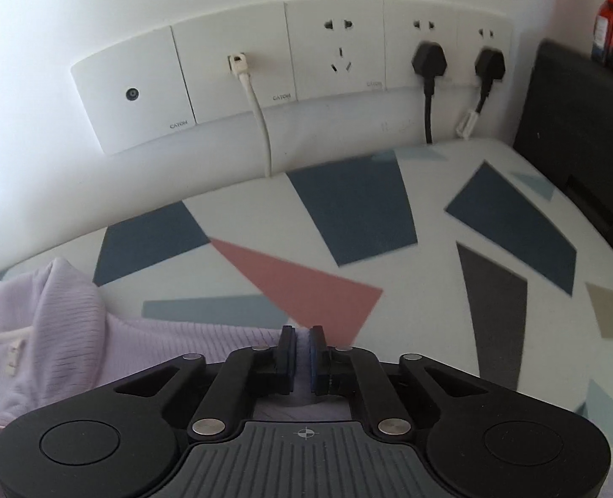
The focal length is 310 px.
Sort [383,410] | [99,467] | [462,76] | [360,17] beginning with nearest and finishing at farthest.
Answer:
[99,467] < [383,410] < [360,17] < [462,76]

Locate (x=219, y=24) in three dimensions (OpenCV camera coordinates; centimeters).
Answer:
(-5.8, -15.3, 17.0)

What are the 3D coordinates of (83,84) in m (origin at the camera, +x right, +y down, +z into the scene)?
(-0.161, -0.122, 0.166)

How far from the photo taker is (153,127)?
0.700ft

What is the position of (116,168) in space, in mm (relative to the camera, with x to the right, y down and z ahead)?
(-168, -73, 240)

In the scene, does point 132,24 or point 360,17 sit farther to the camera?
point 360,17

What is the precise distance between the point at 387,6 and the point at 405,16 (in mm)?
19

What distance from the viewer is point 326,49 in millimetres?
203

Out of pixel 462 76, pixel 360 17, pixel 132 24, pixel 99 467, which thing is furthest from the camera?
pixel 462 76

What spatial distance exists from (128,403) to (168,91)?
0.21 metres

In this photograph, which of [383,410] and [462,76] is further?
[462,76]

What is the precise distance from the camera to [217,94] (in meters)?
0.21

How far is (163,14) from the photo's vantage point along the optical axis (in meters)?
0.15

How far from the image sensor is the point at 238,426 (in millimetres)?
56

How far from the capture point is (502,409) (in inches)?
2.08

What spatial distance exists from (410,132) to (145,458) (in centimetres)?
32.2

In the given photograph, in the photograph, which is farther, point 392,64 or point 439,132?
point 439,132

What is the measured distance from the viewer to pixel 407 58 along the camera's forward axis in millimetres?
222

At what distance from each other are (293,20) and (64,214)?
0.27m

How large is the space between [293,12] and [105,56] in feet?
0.44

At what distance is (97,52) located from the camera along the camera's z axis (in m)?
0.15

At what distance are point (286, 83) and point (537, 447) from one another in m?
0.25

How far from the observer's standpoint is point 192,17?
0.533ft
